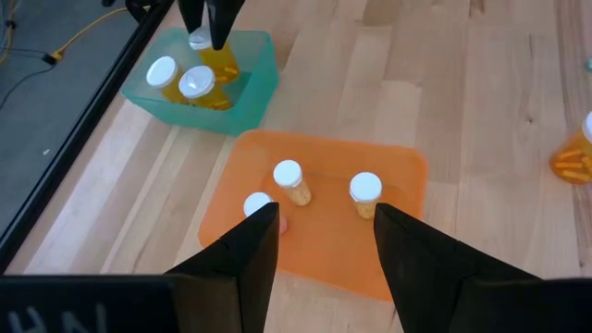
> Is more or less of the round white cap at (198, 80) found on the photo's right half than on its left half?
less
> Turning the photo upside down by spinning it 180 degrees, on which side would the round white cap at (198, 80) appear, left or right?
right
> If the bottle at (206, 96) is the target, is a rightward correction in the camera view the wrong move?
yes
